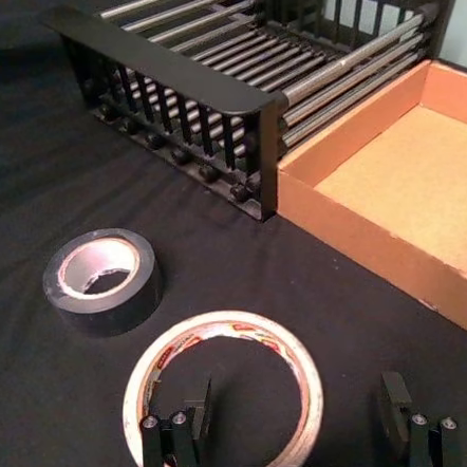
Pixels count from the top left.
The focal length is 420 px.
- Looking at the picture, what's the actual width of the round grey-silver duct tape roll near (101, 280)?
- 5.6 centimeters
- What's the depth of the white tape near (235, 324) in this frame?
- 22.6 centimeters
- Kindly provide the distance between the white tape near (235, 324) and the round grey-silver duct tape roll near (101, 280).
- 9.0 centimeters
